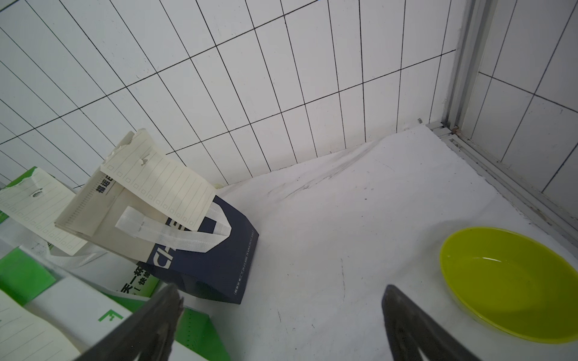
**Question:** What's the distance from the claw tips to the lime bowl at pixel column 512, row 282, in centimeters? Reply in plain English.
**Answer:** Straight-line range from the fingertips to the lime bowl at pixel column 512, row 282: 31.9 cm.

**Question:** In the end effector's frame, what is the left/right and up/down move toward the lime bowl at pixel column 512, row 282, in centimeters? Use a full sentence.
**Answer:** The sideways and vertical offset from the gripper's axis to the lime bowl at pixel column 512, row 282 is 27.6 cm to the right and 12.1 cm down.

